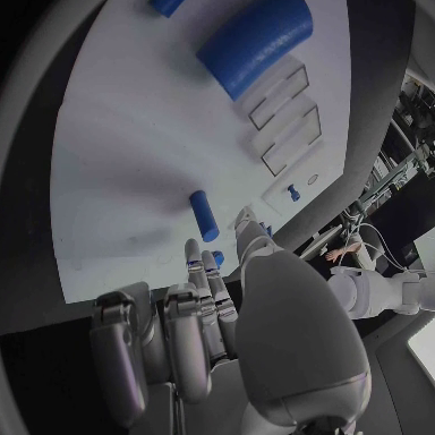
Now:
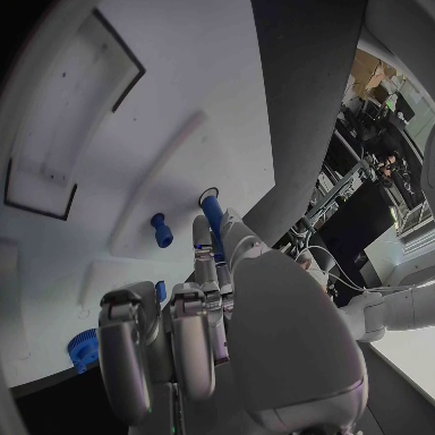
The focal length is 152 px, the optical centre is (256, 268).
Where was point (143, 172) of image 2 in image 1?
[293, 163]
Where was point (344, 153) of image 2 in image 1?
[399, 141]
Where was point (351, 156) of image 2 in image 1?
[406, 145]
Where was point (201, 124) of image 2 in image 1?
[320, 145]
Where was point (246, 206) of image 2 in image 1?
[324, 186]
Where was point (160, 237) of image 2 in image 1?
[293, 196]
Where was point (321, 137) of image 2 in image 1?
[376, 140]
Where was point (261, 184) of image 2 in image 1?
[335, 173]
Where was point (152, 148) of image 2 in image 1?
[300, 153]
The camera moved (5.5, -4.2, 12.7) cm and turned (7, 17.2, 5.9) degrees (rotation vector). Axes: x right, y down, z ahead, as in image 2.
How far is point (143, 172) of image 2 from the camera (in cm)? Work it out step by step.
Match in image 1: (293, 163)
Lens distortion: too large to triangulate
Estimated depth ≈ 7.5 cm
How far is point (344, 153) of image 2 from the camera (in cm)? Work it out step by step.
Match in image 1: (399, 141)
Lens distortion: too large to triangulate
Estimated depth ≈ 100.1 cm
